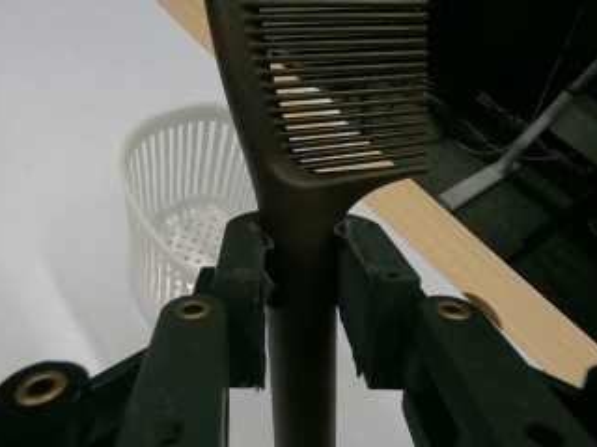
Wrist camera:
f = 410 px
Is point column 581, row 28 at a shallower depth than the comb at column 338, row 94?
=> no
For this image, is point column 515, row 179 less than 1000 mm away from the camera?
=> no
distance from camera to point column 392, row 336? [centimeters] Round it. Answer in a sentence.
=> The distance from the camera to point column 392, row 336 is 7 cm.
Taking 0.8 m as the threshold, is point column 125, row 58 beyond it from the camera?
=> no
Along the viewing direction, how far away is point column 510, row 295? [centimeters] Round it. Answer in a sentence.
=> Point column 510, row 295 has a depth from the camera of 39 cm.
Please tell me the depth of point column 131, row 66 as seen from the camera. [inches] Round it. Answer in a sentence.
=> Relative to the camera, point column 131, row 66 sits at a depth of 16 in.
